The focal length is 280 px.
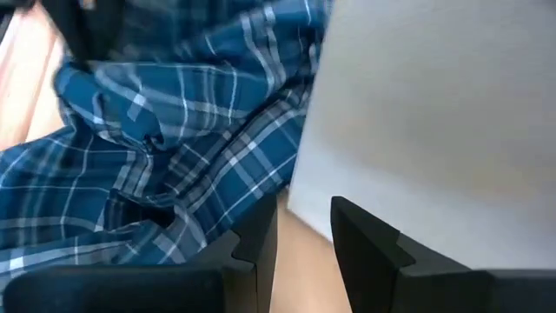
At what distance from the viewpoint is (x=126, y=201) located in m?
0.206

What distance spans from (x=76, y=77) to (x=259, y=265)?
0.172m

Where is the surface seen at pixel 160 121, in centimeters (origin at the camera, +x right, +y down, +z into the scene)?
(-7.2, -2.2, 16.9)

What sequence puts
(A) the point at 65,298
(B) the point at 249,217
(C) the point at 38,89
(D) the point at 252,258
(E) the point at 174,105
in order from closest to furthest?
(A) the point at 65,298
(D) the point at 252,258
(B) the point at 249,217
(E) the point at 174,105
(C) the point at 38,89

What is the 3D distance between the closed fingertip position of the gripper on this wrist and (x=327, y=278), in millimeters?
132

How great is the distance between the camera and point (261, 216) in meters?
0.083

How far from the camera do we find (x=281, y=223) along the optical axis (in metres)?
0.235

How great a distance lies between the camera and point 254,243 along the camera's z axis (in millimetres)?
67

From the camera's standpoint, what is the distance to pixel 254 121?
0.728 feet

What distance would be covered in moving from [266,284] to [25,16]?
453 mm

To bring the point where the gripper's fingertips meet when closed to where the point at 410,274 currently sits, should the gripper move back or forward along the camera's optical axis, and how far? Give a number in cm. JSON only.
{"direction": "back", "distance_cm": 5.4}

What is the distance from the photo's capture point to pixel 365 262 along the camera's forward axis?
7.3 centimetres

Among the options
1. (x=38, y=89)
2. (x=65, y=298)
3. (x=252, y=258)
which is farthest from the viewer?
(x=38, y=89)

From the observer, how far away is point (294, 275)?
0.704ft

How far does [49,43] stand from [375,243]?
413 mm

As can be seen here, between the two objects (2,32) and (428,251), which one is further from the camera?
(2,32)

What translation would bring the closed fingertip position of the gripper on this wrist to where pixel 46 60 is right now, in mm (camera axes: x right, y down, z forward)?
(-268, -126, 198)

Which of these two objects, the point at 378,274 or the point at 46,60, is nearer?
the point at 378,274

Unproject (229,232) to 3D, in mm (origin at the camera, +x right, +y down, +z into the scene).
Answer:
(-13, 19, 72)

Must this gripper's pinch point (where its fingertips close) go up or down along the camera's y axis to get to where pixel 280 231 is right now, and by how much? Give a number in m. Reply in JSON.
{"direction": "down", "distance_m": 0.042}

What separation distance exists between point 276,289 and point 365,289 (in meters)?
0.150

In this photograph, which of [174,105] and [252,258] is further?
[174,105]

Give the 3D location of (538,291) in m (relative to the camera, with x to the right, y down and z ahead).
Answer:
(0.033, 0.017, 0.036)

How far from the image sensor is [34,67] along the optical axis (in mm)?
301

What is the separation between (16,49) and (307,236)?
1.234 feet

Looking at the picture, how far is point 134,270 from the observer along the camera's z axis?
0.113 ft

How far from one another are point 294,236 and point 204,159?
9.5 centimetres
